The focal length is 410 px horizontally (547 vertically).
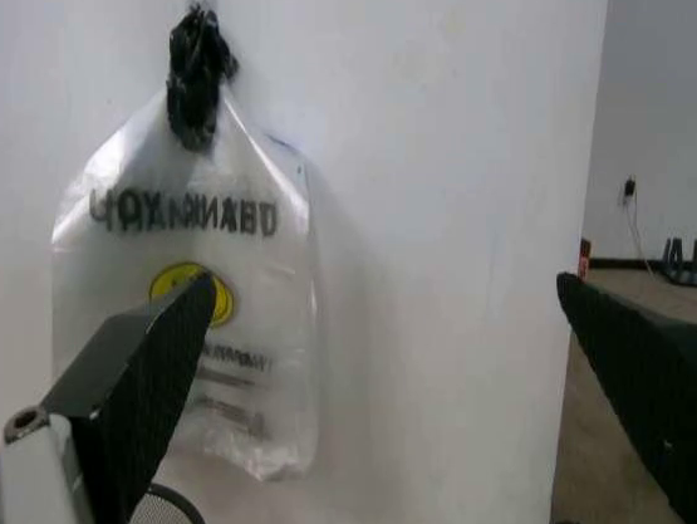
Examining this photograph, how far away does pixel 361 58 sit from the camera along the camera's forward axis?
52.3 centimetres

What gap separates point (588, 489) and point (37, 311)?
1063 mm

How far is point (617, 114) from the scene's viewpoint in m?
2.517

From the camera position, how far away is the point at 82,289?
0.466 m

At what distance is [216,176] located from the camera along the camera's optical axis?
1.672ft

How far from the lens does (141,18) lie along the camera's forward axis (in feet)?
1.687

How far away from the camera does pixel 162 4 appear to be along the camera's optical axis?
51.2 centimetres

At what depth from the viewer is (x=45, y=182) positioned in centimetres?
54.1

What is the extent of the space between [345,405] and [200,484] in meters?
0.240

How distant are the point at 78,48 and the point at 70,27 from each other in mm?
21

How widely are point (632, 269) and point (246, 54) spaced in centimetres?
292.6

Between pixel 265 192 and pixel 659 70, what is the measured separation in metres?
2.907

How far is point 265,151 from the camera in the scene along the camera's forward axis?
48.7cm

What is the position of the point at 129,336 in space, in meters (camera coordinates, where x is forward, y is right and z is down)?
(0.084, -0.046, 0.012)

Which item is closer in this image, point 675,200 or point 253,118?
point 253,118

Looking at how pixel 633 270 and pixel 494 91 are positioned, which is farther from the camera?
pixel 633 270

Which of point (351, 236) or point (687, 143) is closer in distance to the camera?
point (351, 236)

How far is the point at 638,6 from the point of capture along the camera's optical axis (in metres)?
2.425

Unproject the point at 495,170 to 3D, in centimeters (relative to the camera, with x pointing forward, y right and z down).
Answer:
(54.3, 19.4, -9.0)

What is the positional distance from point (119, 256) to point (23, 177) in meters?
0.190

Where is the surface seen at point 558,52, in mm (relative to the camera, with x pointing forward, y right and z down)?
(523, 266, -199)
